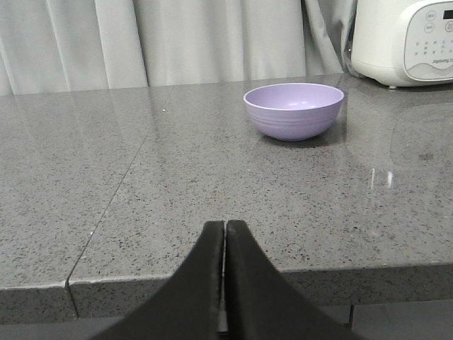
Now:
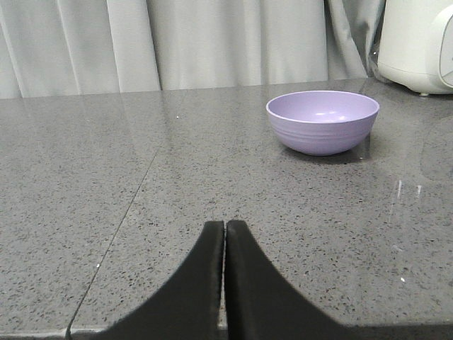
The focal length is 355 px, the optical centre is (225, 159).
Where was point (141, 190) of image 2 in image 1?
[130, 172]
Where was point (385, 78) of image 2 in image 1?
[358, 72]
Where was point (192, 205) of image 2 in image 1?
[176, 183]
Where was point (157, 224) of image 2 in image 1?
[144, 200]
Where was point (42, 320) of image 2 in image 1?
[44, 275]
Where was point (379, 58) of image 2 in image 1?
[352, 54]
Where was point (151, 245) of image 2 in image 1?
[139, 216]
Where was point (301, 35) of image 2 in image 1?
[280, 33]
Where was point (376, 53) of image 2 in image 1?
[350, 50]
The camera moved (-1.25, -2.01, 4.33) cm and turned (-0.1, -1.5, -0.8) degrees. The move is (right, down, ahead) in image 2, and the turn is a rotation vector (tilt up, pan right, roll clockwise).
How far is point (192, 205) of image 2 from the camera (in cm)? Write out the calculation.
Same point in image 1: (176, 183)
Lens distortion: small
Without the rotation = (176, 183) rotated by (0.1, 1.5, 0.8) degrees = (185, 182)
Shift in y = 182 - 205 = -23 px
Pixels from centre = 182 - 159 = 23 px
Depth = (focal length * move down - pixels from centre * move ahead) / shift = (355 * (-2.01) - 23 * 4.33) / (-23) = (-713.55 - 99.59) / (-23) = -813.14 / (-23) = 35.4 cm
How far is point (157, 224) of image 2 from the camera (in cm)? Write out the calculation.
Same point in image 1: (144, 200)
Lens distortion: small
Without the rotation = (144, 200) rotated by (0.1, 1.5, 0.8) degrees = (153, 198)
Shift in y = 198 - 224 = -26 px
Pixels from centre = 198 - 159 = 39 px
Depth = (focal length * move down - pixels from centre * move ahead) / shift = (355 * (-2.01) - 39 * 4.33) / (-26) = (-713.55 - 168.87) / (-26) = -882.42 / (-26) = 33.9 cm
